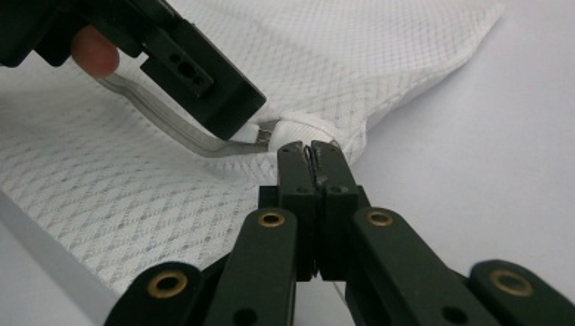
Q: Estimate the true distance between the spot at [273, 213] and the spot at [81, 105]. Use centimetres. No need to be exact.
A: 17 cm.
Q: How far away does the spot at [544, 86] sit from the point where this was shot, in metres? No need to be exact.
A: 0.22 m.
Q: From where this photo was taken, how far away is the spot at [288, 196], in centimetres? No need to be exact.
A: 8 cm.
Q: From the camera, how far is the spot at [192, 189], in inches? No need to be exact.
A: 5 in.
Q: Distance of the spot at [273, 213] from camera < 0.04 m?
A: No.
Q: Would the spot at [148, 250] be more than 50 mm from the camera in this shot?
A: Yes.
